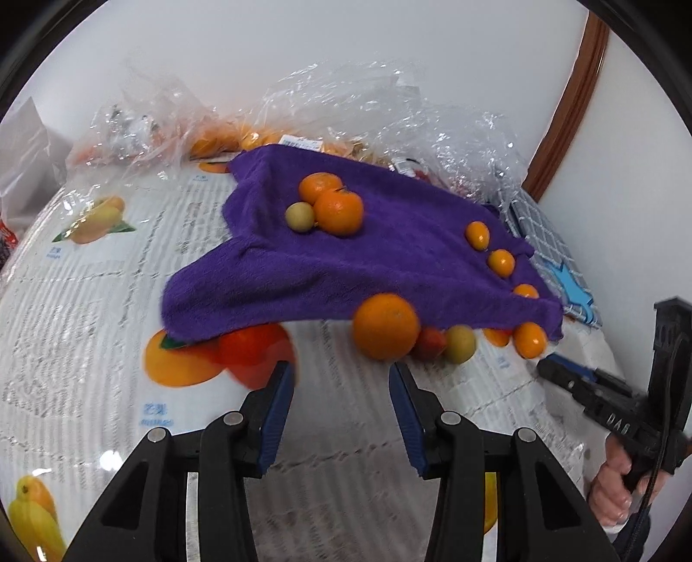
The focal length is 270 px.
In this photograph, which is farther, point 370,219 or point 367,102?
point 367,102

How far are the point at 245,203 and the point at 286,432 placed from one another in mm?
147

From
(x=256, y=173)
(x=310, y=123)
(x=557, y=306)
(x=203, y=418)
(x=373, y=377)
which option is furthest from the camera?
(x=310, y=123)

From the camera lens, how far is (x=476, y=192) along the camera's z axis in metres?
0.39

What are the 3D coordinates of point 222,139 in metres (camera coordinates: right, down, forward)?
(-0.162, -0.219, 0.288)

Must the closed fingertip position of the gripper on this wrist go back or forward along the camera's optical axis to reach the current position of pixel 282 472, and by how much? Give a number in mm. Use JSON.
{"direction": "back", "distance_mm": 32}

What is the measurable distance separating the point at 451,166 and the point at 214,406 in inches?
18.25

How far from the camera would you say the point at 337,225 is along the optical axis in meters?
0.21

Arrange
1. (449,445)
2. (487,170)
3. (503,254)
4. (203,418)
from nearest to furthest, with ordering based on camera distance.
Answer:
(449,445) < (203,418) < (503,254) < (487,170)

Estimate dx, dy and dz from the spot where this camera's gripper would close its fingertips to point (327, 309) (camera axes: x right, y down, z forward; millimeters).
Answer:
(-8, -29, 30)

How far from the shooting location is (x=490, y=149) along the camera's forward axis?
13.18 inches

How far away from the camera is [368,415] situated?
13.1 cm

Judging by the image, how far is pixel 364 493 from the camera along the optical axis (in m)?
0.10

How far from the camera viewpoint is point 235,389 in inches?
4.59

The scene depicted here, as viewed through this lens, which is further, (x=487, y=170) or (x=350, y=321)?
(x=487, y=170)

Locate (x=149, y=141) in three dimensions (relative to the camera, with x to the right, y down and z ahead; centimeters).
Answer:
(-20.4, -16.9, 19.0)

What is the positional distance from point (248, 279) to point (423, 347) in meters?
0.11

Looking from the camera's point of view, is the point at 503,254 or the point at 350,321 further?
the point at 503,254

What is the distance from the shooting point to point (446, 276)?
240 mm

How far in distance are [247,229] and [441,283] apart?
0.13 meters

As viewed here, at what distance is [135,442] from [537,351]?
0.987ft

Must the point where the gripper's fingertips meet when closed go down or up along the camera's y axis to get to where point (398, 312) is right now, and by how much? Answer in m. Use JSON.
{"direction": "up", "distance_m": 0.027}

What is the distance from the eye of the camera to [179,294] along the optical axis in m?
0.12

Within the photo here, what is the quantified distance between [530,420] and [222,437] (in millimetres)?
216

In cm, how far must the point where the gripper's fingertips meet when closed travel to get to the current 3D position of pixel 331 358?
2.0

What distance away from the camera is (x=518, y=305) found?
205 mm

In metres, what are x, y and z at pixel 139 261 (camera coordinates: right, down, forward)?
(-0.141, -0.027, 0.144)
